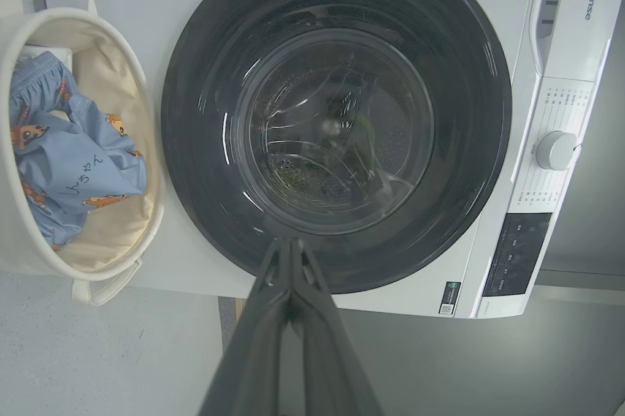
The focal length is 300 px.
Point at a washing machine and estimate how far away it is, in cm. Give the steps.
Location: (375, 120)
Opposite edges: (161, 123), (574, 163)
Apparent size = sqrt((574 - 161)^2 + (163 - 123)^2) = 415 px
True size: about 58.8 cm
Depth = focal length * true size / apparent size = 300 * 58.8 / 415 = 42.5 cm
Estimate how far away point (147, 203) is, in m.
0.486
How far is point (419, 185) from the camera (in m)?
0.443
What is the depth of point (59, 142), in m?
0.286
